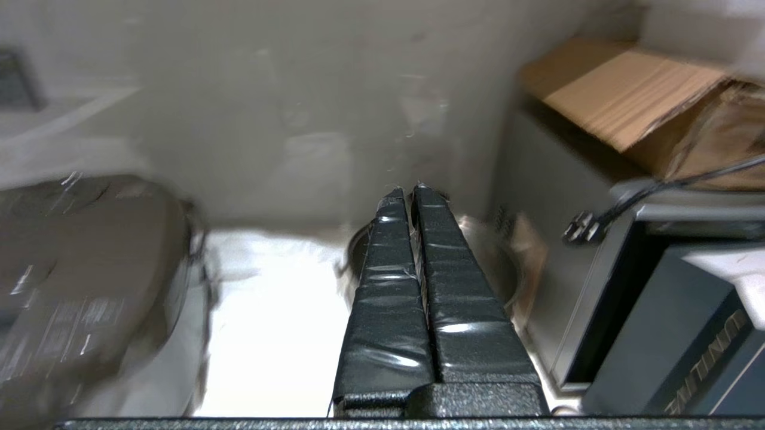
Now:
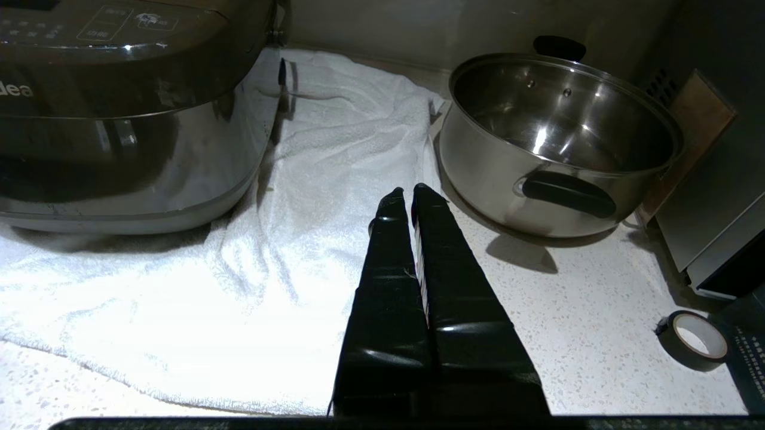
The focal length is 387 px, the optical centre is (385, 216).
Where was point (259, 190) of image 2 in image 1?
[200, 393]
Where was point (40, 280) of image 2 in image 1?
out of view
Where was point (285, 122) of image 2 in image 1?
[215, 313]
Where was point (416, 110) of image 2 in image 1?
[326, 273]
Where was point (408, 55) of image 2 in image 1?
[312, 213]
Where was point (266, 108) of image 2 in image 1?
[196, 317]
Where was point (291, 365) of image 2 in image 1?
out of view
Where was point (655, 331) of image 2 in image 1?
hidden
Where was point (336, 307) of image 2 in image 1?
out of view
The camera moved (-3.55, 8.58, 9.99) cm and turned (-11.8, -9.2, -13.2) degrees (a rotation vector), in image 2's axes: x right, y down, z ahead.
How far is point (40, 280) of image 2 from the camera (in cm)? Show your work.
In image 1: out of view, so can't triangulate
Estimated depth: about 28.5 cm
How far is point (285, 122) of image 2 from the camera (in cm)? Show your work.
In image 1: (215, 313)
Lens distortion: small
With the camera's turn undone = (215, 313) rotated by (11.8, 9.2, 13.2) degrees = (280, 198)
Disparity in y = 198 - 122 = 76 px
Pixels from centre = 198 - 216 = -18 px
Depth = (focal length * move down - pixels from centre * move ahead) / disparity = (387 * 8.58 - (-18) * 9.99) / 76 = (3320.46 - (-179.82)) / 76 = 3500.28 / 76 = 46.1 cm
